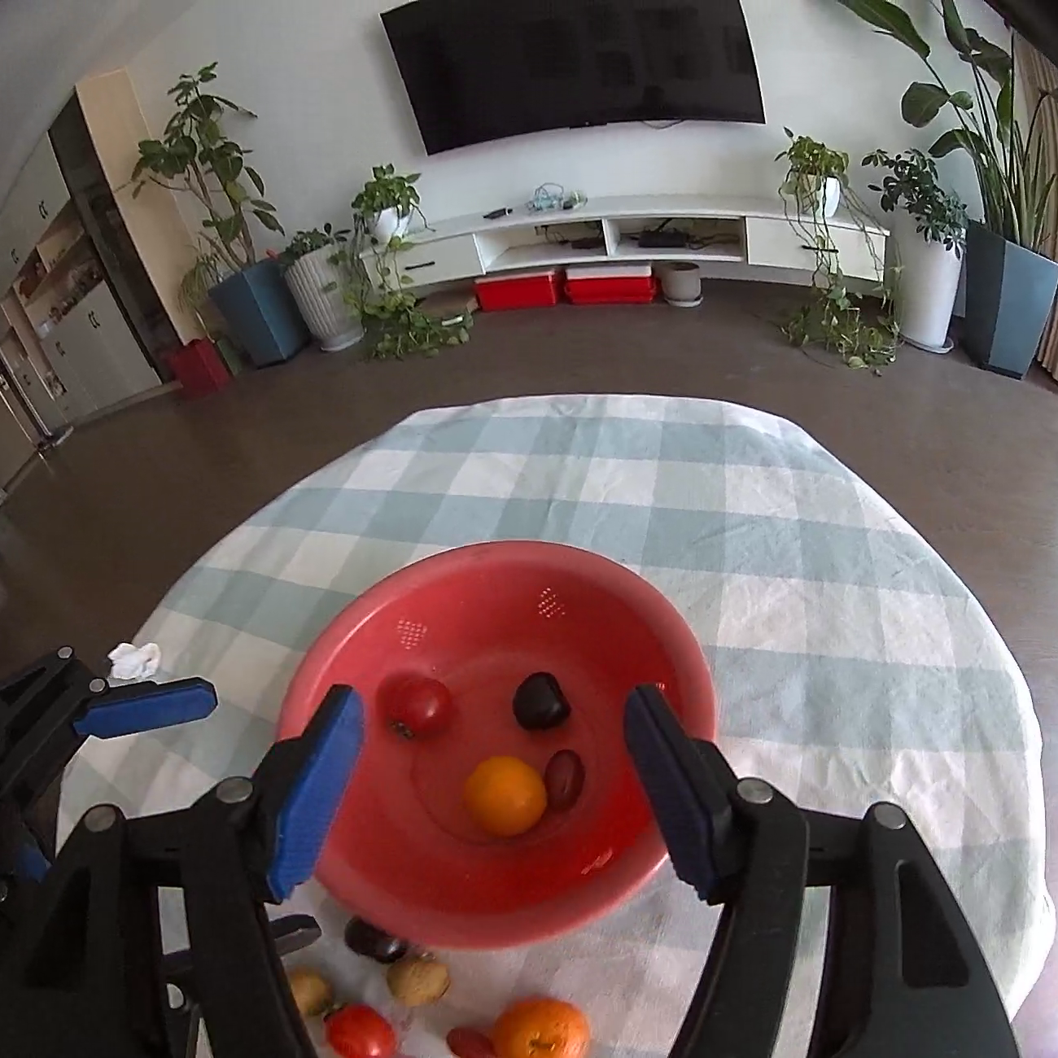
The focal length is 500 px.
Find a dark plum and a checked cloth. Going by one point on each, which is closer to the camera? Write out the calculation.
Dark plum: at (539, 701), depth ≈ 23.7 cm
Checked cloth: at (775, 530), depth ≈ 29.4 cm
Depths: 23.7 < 29.4
Answer: dark plum
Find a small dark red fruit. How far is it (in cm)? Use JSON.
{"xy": [563, 778], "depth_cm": 21.4}
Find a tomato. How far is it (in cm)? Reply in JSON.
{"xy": [417, 705], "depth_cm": 24.6}
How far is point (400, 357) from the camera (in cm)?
185.5
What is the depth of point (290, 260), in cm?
177.3
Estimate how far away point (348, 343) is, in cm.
211.1
